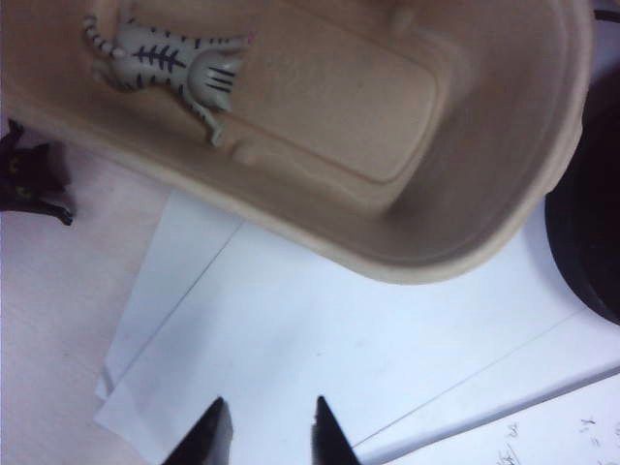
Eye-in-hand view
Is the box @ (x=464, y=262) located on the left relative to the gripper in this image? No.
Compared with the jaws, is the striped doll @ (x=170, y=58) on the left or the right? Left.
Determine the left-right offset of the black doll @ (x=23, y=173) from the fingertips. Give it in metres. 0.105 m to the left.
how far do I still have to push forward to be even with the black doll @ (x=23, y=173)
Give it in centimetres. 9.2 cm.
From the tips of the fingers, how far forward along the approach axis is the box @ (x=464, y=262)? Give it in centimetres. 4.7 cm.
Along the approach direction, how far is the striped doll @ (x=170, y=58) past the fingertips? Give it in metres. 0.106 m.
